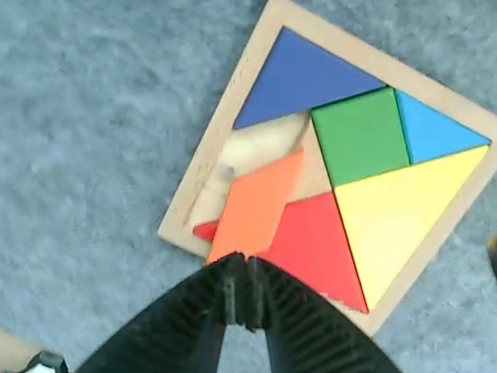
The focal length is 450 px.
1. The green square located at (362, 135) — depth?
191mm
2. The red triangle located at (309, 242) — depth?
209mm
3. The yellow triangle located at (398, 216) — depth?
204mm
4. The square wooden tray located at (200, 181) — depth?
202mm
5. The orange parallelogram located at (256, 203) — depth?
204mm
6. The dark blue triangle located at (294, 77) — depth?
184mm
